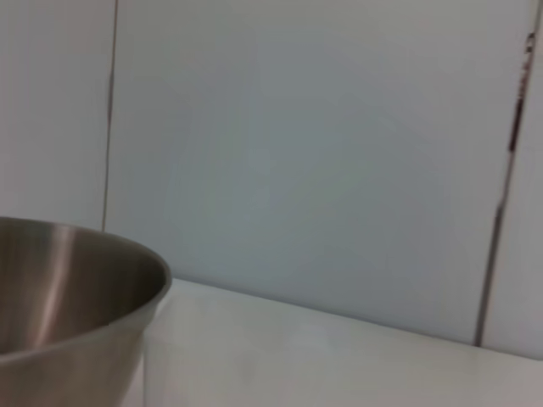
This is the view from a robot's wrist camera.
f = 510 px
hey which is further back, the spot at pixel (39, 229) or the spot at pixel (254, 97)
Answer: the spot at pixel (254, 97)
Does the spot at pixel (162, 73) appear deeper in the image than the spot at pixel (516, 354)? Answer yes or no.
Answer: yes
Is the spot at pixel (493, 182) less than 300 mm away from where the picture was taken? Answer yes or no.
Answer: no
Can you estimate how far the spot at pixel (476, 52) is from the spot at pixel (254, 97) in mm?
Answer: roughly 205 mm
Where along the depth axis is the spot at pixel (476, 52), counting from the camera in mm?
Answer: roughly 432 mm
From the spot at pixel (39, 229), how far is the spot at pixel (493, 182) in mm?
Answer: roughly 354 mm
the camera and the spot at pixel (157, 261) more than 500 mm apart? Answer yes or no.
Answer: no
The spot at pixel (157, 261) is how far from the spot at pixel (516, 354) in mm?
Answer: roughly 349 mm
